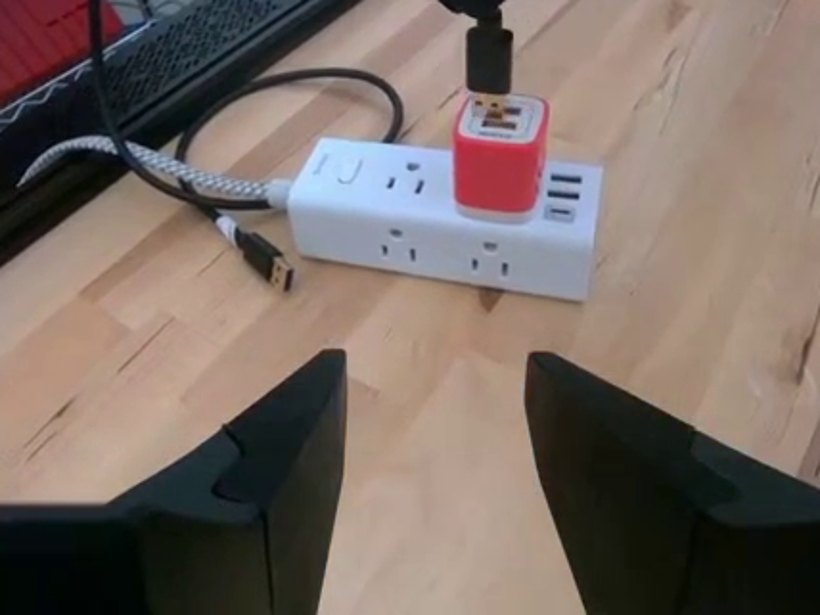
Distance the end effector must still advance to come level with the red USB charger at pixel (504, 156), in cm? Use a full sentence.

The along-axis distance from the fingertips to the red USB charger at pixel (504, 156) works out to 12.4cm.

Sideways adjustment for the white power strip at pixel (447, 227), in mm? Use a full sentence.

The horizontal offset in the image from the tool tip to the white power strip at pixel (447, 227) is 15mm to the right.

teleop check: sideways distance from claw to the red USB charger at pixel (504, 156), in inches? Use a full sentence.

Laterally, the red USB charger at pixel (504, 156) lies away from the gripper tips by 1.3in to the right.

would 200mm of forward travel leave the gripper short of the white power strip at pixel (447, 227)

No.

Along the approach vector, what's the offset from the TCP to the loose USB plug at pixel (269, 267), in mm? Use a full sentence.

To be level with the loose USB plug at pixel (269, 267), the gripper must still advance 174mm.

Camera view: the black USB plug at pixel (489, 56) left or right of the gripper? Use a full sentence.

The side of the gripper that the black USB plug at pixel (489, 56) is on is the right.

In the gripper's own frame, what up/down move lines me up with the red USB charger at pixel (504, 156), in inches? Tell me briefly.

The gripper should go 0.8in up.

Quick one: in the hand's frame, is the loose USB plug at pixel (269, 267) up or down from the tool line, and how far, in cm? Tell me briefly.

It's 3.9cm down in the gripper's frame.

